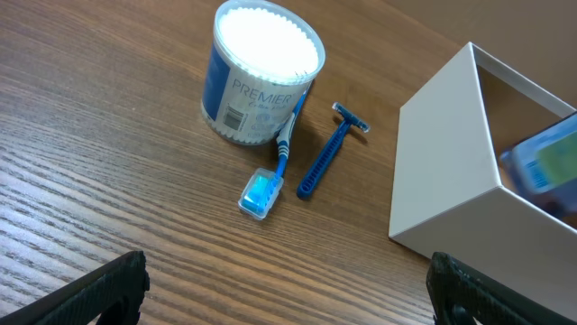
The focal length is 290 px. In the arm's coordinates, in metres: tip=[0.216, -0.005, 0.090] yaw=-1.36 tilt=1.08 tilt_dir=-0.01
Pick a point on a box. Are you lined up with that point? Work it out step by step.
Box: at (480, 107)
Where the gripper would land, going straight down: (222, 307)
Gap right in the image ≈ 0.158 m
Gap up in the image ≈ 0.133 m
Image right, in the arm's axes = (cos(yaw), sin(yaw)) = (cos(-1.36), sin(-1.36)) = (0.209, -0.978)
Image up, in the arm's axes = (-sin(yaw), cos(yaw)) = (0.978, 0.209)
Move = gap right * image right + gap up * image up = 0.158 * (0.209, -0.978) + 0.133 * (0.978, 0.209) = (0.163, -0.127) m
Goal = tip + move = (0.216, -0.005) + (0.163, -0.127) = (0.379, -0.132) m
Distance to move = sqrt(0.163^2 + (-0.127)^2) = 0.207 m
Lined up (within 0.02 m)? 0.207 >= 0.02, so no
